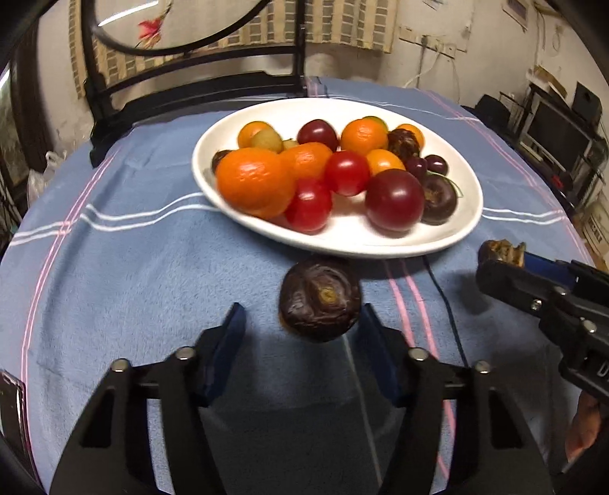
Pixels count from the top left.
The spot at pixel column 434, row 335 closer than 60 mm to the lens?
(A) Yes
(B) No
(B)
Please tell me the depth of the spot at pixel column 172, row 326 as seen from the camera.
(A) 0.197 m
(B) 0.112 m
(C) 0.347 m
(B)
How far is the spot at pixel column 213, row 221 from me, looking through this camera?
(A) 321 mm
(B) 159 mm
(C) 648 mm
(B)
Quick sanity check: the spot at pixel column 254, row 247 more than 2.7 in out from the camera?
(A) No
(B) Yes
(B)
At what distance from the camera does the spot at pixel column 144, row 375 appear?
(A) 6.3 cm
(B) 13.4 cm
(A)
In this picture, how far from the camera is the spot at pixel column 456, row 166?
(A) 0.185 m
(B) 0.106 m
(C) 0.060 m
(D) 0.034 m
(A)
